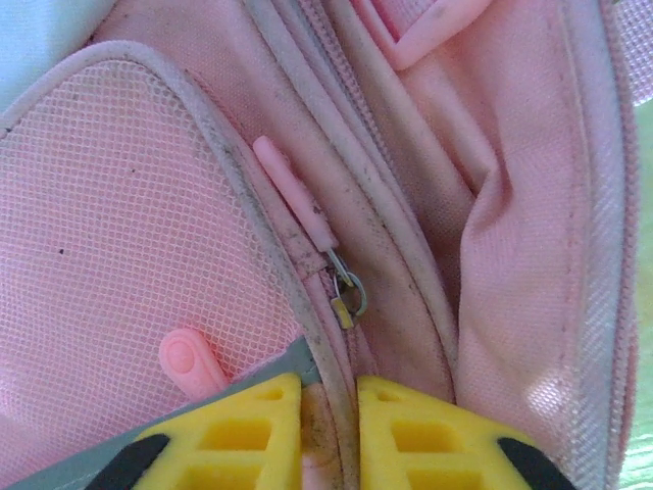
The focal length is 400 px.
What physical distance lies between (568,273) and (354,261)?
0.042 metres

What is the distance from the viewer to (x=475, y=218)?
0.083 m

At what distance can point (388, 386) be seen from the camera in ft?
0.270

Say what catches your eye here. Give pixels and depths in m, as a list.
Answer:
- metal slider [348, 299]: 0.088 m

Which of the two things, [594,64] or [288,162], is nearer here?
[594,64]

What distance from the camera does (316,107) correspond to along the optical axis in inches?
3.35

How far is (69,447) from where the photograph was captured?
10.8 centimetres

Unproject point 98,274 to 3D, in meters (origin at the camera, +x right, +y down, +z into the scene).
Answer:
(-0.057, 0.007, 0.099)

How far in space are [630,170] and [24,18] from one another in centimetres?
14.2

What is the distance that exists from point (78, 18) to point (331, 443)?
119 mm

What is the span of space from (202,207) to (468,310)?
0.061 m

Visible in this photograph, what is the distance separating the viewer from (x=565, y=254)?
68mm

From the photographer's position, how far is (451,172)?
0.092 metres

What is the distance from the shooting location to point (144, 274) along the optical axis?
0.313 ft

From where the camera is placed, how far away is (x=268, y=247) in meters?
0.082

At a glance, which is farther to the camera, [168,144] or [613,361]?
[168,144]

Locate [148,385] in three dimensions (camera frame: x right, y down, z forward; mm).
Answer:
(-44, 35, 99)
